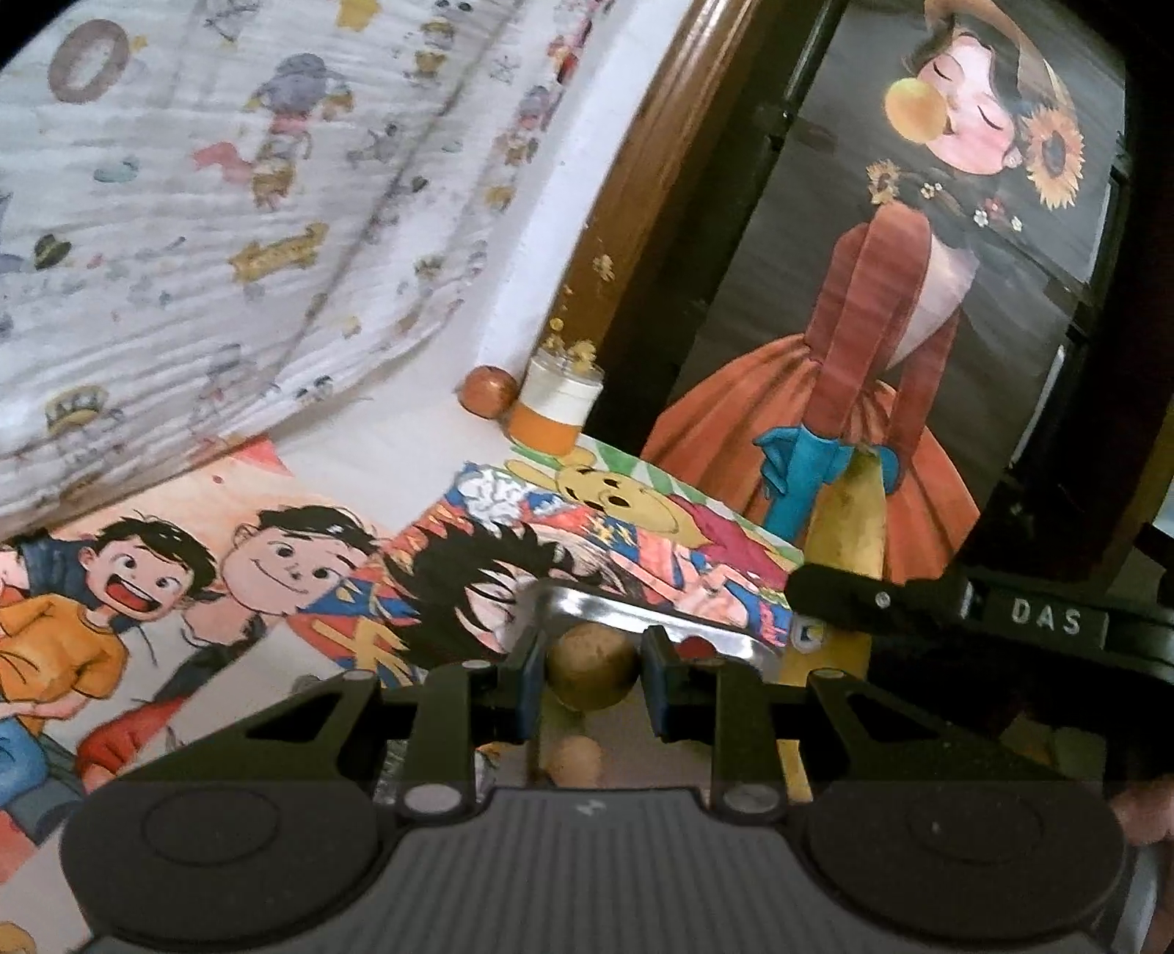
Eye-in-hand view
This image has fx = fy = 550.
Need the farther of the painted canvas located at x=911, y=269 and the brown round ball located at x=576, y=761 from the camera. The painted canvas
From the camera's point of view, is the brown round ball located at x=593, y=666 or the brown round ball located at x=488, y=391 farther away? The brown round ball located at x=488, y=391
